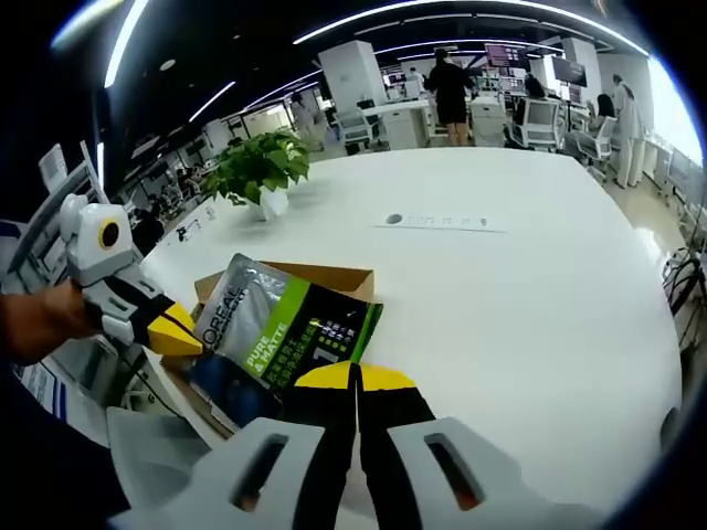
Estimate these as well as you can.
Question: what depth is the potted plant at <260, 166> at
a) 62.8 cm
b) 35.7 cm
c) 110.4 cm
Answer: a

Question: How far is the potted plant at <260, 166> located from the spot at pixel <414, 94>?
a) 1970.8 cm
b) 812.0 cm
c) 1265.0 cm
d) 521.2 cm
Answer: d

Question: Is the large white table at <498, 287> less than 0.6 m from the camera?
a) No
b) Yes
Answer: b

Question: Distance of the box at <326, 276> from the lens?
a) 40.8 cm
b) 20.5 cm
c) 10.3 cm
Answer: a

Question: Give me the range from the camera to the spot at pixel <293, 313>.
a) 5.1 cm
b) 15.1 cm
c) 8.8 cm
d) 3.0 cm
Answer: b

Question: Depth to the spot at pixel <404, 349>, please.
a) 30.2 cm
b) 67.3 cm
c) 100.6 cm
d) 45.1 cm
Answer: a

